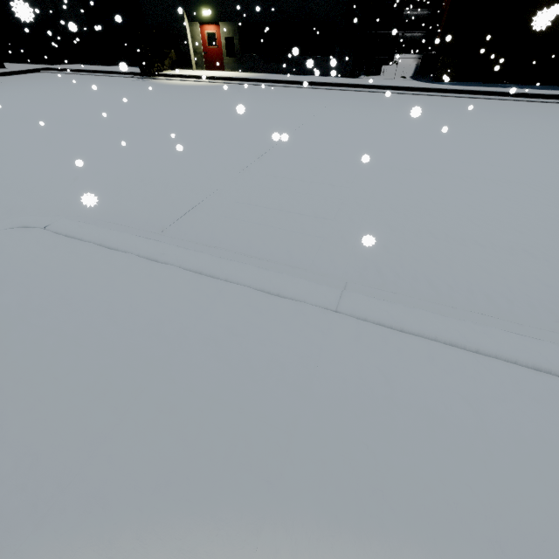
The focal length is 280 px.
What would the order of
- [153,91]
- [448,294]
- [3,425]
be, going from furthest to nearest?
[153,91] > [448,294] > [3,425]

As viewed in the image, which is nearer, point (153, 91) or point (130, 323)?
point (130, 323)

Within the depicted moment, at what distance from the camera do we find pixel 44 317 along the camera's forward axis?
9.21ft

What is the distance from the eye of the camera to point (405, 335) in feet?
8.66

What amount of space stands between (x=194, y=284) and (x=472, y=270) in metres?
3.60

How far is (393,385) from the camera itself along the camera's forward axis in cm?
228

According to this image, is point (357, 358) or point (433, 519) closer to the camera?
point (433, 519)

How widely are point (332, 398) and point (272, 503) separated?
2.62 ft

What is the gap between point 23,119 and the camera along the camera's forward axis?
10.1m

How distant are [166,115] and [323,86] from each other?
8.95m

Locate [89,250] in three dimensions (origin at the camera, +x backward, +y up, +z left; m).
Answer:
(-3.66, 0.38, 2.49)

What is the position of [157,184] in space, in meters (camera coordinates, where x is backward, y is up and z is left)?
(-5.85, 1.98, 2.55)

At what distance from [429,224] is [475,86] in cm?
1419

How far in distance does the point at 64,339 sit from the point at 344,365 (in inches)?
102

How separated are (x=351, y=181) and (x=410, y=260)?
108 inches

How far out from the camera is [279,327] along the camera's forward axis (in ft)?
8.92

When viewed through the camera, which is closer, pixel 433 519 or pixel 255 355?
pixel 433 519

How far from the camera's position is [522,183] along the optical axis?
584 centimetres

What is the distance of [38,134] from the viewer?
28.2ft

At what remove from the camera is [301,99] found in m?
12.8

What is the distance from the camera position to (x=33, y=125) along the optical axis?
9438mm

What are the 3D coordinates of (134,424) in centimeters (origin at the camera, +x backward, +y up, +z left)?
(-205, -106, 106)

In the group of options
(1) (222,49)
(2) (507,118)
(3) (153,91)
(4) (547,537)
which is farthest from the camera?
(1) (222,49)
